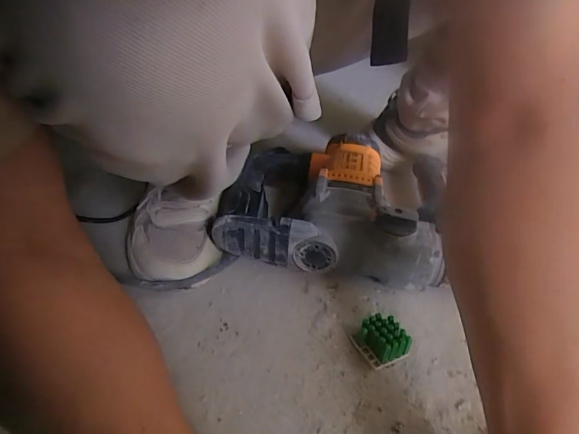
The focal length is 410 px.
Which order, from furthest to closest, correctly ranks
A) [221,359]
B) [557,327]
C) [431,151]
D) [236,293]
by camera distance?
1. [431,151]
2. [236,293]
3. [221,359]
4. [557,327]

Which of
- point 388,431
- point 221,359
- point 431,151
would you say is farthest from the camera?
point 431,151

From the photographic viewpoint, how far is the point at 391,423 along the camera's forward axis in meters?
0.336

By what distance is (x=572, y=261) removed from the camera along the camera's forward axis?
0.795 ft

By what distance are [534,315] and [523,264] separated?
31 millimetres

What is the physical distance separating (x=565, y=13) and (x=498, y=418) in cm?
23.2

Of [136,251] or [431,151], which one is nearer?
[136,251]

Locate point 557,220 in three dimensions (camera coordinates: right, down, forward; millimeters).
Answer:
(162, 2, 250)

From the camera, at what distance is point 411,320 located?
1.381 feet

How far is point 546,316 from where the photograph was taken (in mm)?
240

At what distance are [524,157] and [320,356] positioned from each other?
0.803 ft

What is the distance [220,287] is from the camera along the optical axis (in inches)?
18.03

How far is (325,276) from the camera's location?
1.526 feet

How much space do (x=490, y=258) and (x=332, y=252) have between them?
18.2 cm

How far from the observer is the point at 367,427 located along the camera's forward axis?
0.334 m

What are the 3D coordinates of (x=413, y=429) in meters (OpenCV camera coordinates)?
(0.100, 0.173, 0.334)

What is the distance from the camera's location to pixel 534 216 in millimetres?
256

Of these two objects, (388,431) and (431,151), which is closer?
(388,431)

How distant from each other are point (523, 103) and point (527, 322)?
13.4cm

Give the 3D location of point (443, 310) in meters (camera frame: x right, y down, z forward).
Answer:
(0.161, 0.099, 0.431)

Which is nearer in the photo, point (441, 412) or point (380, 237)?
point (441, 412)

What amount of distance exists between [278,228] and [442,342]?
0.648 feet

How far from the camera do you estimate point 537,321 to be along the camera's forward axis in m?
0.241
